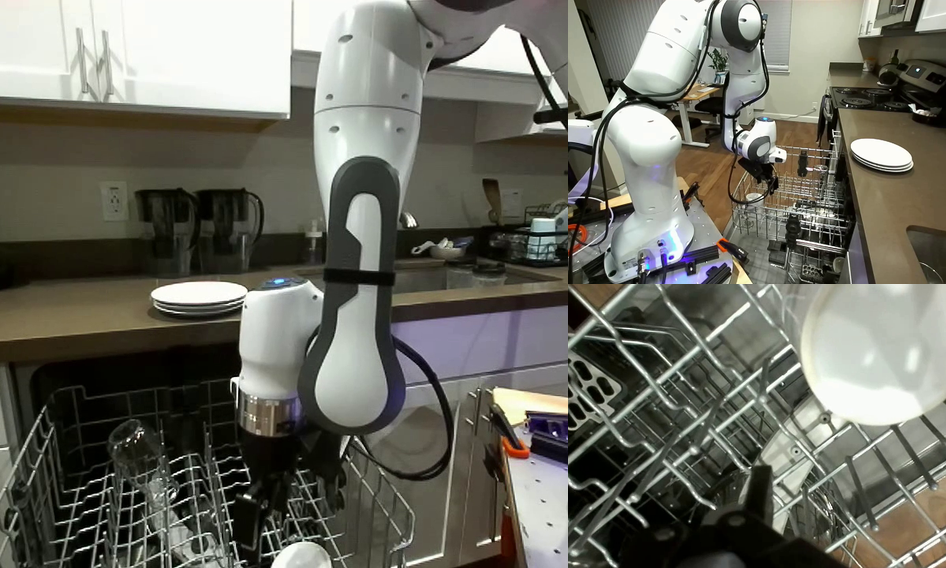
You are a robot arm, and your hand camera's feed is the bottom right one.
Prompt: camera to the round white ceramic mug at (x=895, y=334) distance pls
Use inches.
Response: 6.3 in

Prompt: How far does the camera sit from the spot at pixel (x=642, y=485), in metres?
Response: 0.304 m

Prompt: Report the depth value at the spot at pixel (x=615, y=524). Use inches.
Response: 28.3 in

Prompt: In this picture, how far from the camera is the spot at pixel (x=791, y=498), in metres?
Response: 0.330 m

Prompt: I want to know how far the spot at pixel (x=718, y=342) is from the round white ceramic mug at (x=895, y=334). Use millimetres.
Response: 543 mm

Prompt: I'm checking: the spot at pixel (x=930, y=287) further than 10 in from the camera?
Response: no

